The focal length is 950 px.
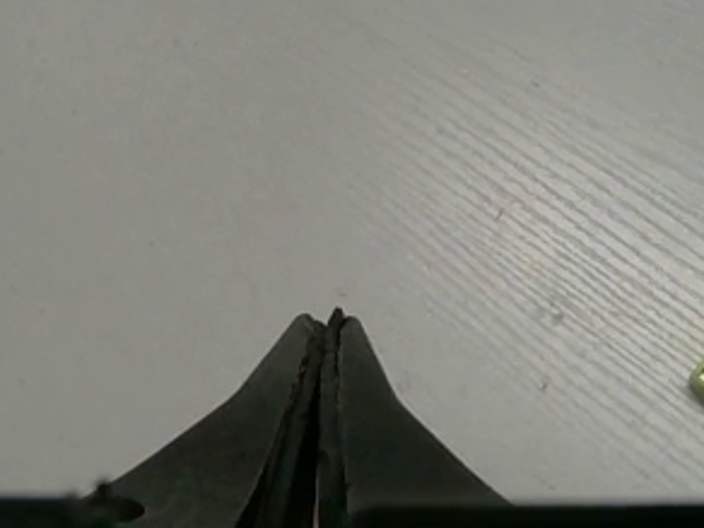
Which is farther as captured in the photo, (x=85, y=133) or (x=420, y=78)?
(x=85, y=133)

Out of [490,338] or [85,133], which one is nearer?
[490,338]

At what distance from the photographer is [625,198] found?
12.40 inches

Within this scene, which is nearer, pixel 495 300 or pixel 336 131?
pixel 495 300

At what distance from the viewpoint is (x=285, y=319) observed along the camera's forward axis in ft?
1.122

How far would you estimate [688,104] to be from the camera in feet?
1.035

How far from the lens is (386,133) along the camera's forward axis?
0.346 meters

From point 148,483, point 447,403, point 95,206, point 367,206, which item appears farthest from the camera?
point 95,206

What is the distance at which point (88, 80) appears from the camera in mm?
391

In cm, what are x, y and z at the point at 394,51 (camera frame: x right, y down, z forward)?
(1.6, -8.0, 35.2)

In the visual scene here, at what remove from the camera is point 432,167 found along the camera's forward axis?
0.338 metres

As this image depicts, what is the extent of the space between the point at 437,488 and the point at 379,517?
0.050m

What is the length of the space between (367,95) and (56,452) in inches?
6.99

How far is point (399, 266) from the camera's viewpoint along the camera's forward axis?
13.14 inches

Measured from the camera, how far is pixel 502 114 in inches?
13.16

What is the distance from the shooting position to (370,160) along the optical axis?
0.346m

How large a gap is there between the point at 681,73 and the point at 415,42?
0.096 meters

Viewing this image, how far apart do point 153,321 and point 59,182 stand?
75 millimetres

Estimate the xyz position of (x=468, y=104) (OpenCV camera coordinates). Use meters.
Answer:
(0.042, -0.057, 0.339)

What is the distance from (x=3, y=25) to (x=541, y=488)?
297 mm

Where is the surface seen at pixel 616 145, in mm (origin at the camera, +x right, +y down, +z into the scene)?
(90, -40, 320)

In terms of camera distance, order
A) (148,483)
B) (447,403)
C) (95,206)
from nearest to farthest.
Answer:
(148,483), (447,403), (95,206)

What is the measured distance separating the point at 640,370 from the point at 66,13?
0.276 meters
